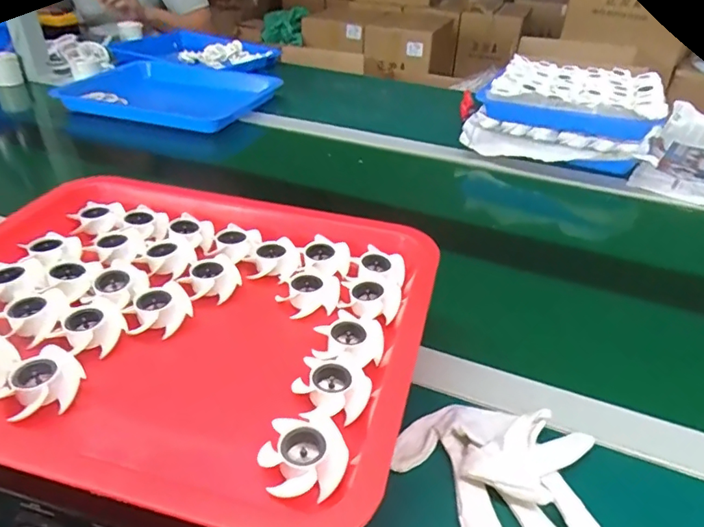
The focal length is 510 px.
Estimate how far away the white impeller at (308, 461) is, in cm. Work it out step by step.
Edge pixels: (320, 408), (319, 503)
Real size ≈ 4.9 cm
Apparent size = sqrt((320 - 319)^2 + (503 - 408)^2) = 95 px
Depth = focal length * real size / apparent size = 510 * 4.9 / 95 = 26.3 cm
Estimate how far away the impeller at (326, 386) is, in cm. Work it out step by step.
Edge pixels: (303, 359), (368, 401)
Real size ≈ 4.5 cm
Apparent size = sqrt((368 - 303)^2 + (401 - 359)^2) = 77 px
Depth = focal length * real size / apparent size = 510 * 4.5 / 77 = 29.8 cm
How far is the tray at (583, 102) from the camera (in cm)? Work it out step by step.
Edge pixels: (477, 91), (668, 116)
Real size ≈ 31.7 cm
Apparent size = sqrt((668 - 477)^2 + (116 - 91)^2) = 193 px
Depth = focal length * real size / apparent size = 510 * 31.7 / 193 = 83.8 cm
